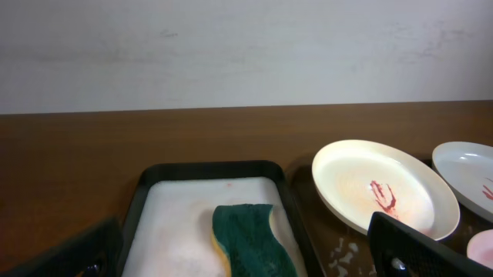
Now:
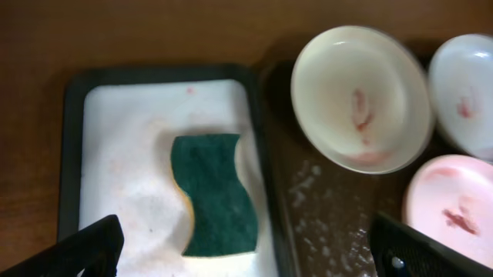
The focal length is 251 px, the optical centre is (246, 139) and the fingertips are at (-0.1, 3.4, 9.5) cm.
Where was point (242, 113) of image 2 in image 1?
[273, 199]
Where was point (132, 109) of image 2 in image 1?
[183, 196]
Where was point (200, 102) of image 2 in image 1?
[238, 192]
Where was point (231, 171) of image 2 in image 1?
[266, 231]
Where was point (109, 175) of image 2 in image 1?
[156, 240]
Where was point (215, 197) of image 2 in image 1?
[252, 251]
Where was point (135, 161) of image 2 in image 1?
[180, 230]
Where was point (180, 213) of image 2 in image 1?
[217, 275]
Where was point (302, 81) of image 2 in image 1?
[322, 174]
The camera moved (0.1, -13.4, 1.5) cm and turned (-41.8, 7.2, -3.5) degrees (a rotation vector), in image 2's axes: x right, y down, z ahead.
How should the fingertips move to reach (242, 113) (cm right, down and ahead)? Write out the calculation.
Same point in image 1: (273, 199)
Lens distortion: small
With the camera's turn undone = (273, 199) rotated by (41.8, -7.2, 3.5) degrees = (243, 4)
Parallax in y = 4 - 113 = -109 px
Pixels from centre = 4 - 139 = -135 px
Depth = (focal length * move down - pixels from centre * move ahead) / parallax = (251 * (-13.4) - (-135) * 1.5) / (-109) = (-3363.4 - (-202.5)) / (-109) = -3160.9 / (-109) = 29.0 cm
Right of the camera = (x - centre x) * depth / focal length = (242 - 246) * 29.0 / 251 = -0.5 cm
Down from the camera = (y - centre y) * depth / focal length = (113 - 139) * 29.0 / 251 = -3.0 cm
Offset = (right, down, depth) - fingertips = (-0.5, -3.0, 29.0) - (-0.1, 3.4, 9.5) = (-0.4, -6.4, 19.5) cm
Is that point where the fingertips would close? no
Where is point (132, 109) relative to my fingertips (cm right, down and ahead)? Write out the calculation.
Same point in image 1: (183, 196)
Lens distortion: small
With the camera's turn undone = (183, 196) rotated by (41.8, -7.2, 3.5) degrees = (139, -8)
Parallax in y = -8 - 109 = -117 px
Pixels from centre = -8 - 139 = -147 px
Depth = (focal length * move down - pixels from centre * move ahead) / parallax = (251 * (-13.4) - (-147) * 1.5) / (-117) = (-3363.4 - (-220.5)) / (-117) = -3142.9 / (-117) = 26.9 cm
Right of the camera = (x - centre x) * depth / focal length = (132 - 246) * 26.9 / 251 = -12.2 cm
Down from the camera = (y - centre y) * depth / focal length = (109 - 139) * 26.9 / 251 = -3.2 cm
Offset = (right, down, depth) - fingertips = (-12.2, -3.2, 26.9) - (-0.1, 3.4, 9.5) = (-12.1, -6.6, 17.4) cm
Is that point where the fingertips would close? no
